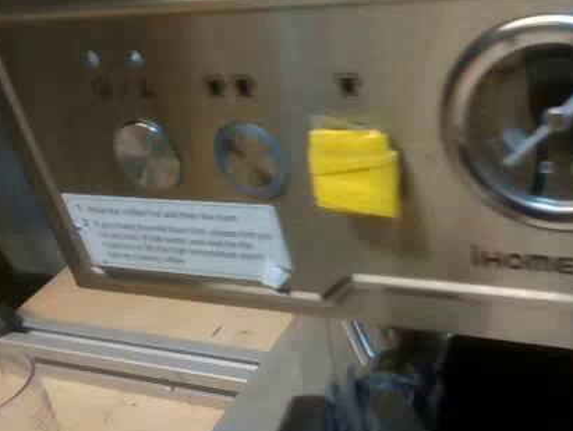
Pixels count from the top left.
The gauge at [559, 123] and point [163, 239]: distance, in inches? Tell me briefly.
The distance is about 4.4 in.
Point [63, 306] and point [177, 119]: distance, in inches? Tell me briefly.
The distance is about 21.0 in.
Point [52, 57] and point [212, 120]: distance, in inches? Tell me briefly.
The distance is about 1.8 in.
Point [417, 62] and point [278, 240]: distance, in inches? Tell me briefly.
The distance is about 2.4 in.
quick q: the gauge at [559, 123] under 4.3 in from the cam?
no
